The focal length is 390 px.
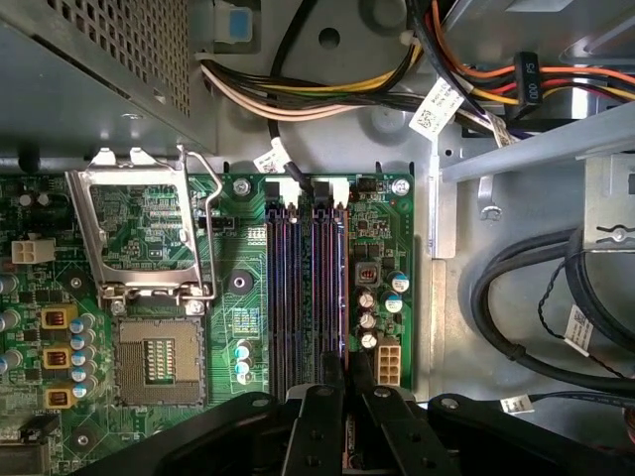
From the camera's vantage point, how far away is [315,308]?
6.78 inches

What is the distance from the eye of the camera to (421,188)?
189 millimetres

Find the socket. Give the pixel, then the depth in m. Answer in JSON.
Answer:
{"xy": [159, 357], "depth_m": 0.182}

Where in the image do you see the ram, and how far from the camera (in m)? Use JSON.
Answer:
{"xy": [341, 289], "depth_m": 0.169}

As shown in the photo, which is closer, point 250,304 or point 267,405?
point 267,405

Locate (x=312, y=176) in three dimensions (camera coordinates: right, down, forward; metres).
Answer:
(-0.003, -0.030, 0.180)

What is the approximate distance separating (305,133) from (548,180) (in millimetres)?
124

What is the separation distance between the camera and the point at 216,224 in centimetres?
17.3

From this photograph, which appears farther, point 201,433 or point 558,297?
point 558,297

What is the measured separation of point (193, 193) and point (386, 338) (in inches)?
4.31

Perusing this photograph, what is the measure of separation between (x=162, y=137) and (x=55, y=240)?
0.275ft

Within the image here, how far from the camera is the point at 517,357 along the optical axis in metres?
0.188

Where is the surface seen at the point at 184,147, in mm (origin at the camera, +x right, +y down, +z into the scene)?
(-52, -37, 151)

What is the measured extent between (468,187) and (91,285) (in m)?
0.186

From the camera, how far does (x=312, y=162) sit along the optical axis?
187mm

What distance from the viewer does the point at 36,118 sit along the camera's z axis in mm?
112

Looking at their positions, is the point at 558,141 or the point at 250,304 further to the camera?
the point at 250,304

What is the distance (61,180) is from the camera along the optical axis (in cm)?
17.5

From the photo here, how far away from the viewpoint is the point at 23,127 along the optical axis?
0.123 meters
